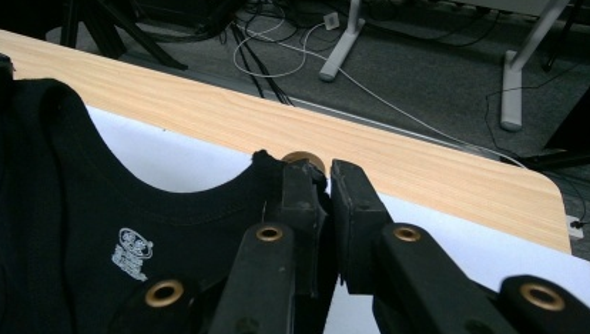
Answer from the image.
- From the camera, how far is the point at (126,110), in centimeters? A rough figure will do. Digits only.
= 37
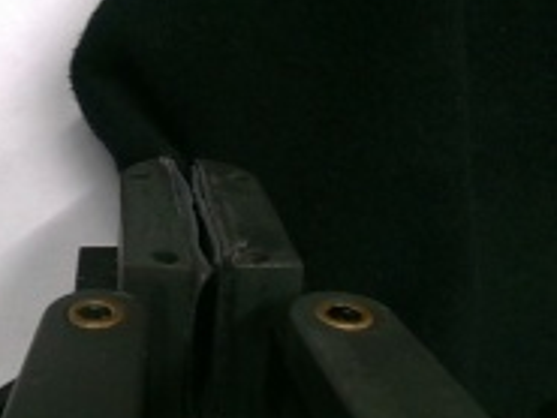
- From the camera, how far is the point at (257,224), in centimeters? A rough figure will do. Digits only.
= 9
